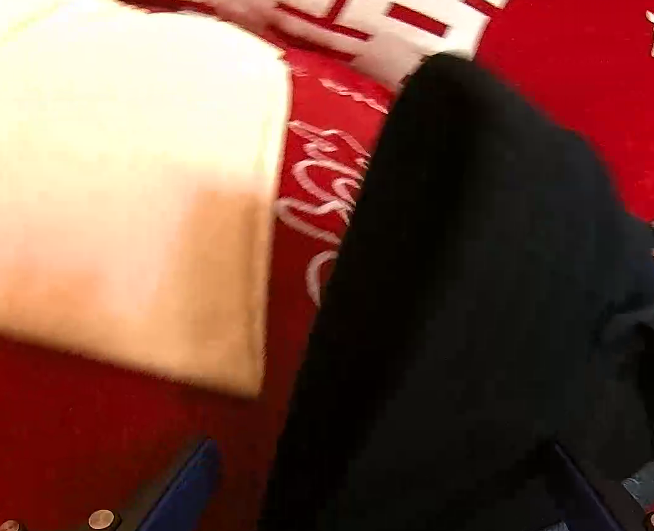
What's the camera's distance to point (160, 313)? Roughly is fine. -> around 0.13 metres
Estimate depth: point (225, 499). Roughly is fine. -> around 0.10 metres
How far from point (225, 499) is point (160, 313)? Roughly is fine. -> around 0.07 metres
